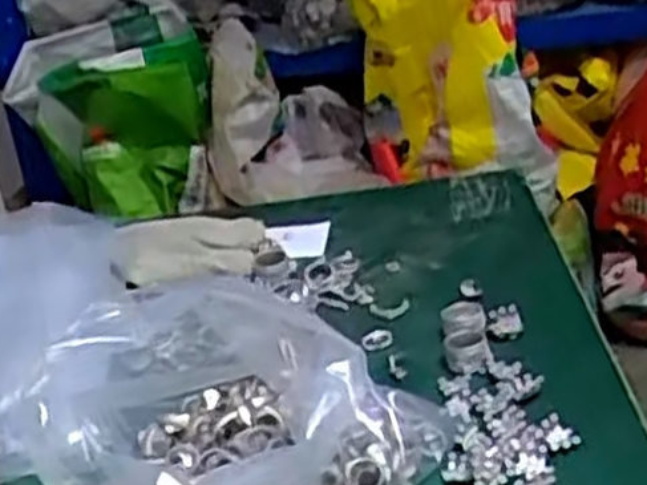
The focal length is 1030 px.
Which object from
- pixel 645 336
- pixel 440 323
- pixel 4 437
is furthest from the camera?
pixel 645 336

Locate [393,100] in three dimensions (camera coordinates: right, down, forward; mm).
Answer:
(119, -240, 1748)

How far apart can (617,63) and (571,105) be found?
4.55 inches

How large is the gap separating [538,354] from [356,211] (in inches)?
10.48

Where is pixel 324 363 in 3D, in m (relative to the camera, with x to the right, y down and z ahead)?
(0.001, 0.059, 0.503)

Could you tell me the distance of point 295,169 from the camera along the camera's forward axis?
69.13 inches

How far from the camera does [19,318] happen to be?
709mm

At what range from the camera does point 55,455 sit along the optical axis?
2.051ft

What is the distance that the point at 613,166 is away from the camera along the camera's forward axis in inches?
69.85

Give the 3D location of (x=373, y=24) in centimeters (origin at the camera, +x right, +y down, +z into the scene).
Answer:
(7.9, -34.4, 163.3)

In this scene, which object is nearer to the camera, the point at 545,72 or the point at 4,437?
the point at 4,437

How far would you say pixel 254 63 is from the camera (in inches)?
68.63

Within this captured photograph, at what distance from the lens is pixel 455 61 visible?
164.7 cm

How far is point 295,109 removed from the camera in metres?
1.912

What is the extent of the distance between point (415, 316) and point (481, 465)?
16.5 cm

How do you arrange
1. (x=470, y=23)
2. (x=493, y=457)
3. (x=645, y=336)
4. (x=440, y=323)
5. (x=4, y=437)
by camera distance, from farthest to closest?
(x=645, y=336), (x=470, y=23), (x=440, y=323), (x=4, y=437), (x=493, y=457)

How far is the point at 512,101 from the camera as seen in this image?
1666 mm

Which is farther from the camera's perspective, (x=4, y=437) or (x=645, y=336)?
(x=645, y=336)

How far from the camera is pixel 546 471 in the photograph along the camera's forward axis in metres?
0.567

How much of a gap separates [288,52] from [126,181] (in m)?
0.397

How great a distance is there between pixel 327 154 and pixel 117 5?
0.486 meters

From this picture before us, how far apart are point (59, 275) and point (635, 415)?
40.2 centimetres
